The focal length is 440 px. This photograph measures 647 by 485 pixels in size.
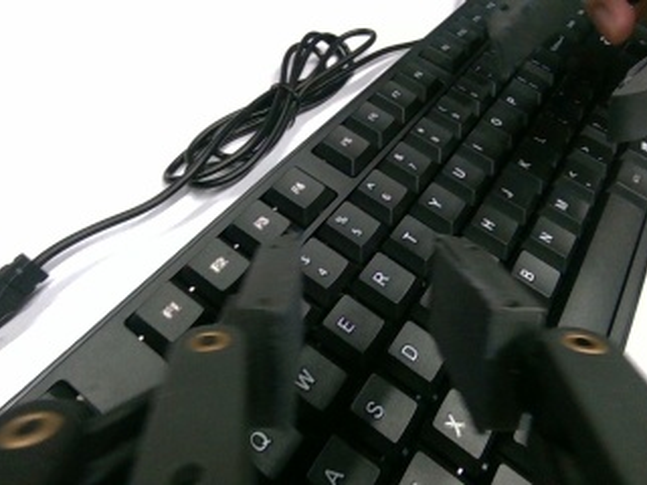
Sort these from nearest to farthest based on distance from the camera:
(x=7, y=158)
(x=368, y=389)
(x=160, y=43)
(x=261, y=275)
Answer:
(x=261, y=275) < (x=368, y=389) < (x=7, y=158) < (x=160, y=43)

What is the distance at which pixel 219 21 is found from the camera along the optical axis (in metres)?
0.235

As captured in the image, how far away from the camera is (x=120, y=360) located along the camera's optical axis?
113mm

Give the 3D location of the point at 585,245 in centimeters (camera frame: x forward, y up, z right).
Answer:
(15.5, -0.1, 9.4)

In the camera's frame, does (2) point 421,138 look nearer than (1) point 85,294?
No

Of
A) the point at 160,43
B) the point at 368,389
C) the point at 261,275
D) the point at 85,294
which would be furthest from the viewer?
the point at 160,43

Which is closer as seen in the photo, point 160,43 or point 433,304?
point 433,304

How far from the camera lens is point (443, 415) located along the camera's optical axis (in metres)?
0.114

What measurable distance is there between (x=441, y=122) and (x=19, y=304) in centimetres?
16.2

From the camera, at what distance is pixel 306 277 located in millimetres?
131

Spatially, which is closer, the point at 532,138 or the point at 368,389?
the point at 368,389

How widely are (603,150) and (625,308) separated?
7.3 cm

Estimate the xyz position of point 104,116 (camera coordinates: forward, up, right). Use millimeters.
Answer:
(186, 53, -93)

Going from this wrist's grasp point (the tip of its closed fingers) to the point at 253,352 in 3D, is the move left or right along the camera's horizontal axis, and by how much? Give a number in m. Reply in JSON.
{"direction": "left", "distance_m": 0.023}

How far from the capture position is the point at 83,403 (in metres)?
0.108

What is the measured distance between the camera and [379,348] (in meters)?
0.124

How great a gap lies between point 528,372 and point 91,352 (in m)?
0.102

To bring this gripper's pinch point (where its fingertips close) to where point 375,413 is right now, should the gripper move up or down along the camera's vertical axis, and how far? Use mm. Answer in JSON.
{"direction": "down", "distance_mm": 36}

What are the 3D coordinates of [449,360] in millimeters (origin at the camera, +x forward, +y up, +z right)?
(88, -24, 26)

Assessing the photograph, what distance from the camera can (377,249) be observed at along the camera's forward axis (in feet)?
0.475

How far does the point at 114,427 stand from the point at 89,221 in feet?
0.369

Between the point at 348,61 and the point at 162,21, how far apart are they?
0.100 metres

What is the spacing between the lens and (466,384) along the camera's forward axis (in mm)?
82

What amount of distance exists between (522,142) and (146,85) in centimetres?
16.6

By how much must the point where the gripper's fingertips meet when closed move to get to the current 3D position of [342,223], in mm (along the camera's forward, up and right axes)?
(29, 14, -5)

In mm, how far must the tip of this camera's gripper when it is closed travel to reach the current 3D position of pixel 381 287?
20

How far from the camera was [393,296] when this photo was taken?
131mm
